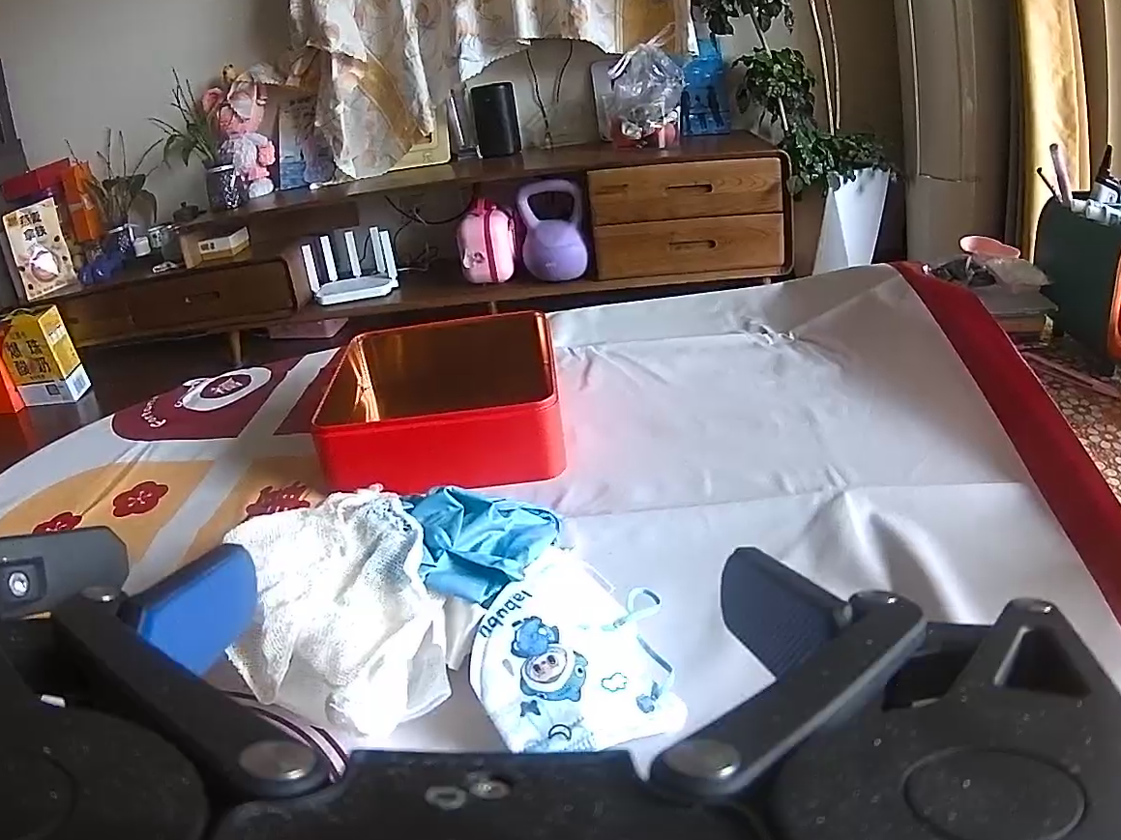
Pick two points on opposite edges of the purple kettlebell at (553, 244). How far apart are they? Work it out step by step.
Physical size ≈ 26.4 cm
Edge pixels: (547, 179), (557, 281)
Apparent size = √((557 − 547)² + (281 − 179)²) = 102 px
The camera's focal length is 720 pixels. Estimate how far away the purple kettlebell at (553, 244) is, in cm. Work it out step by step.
Distance from the camera = focal length × physical size / apparent size = 720 × 26.4 / 102 = 186.4 cm
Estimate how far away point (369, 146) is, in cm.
196.8
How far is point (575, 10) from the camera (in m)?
1.67
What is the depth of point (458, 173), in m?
1.82
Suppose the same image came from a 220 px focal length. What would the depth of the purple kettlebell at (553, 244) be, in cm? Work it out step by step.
Distance from the camera = focal length × physical size / apparent size = 220 × 26.4 / 102 = 56.9 cm
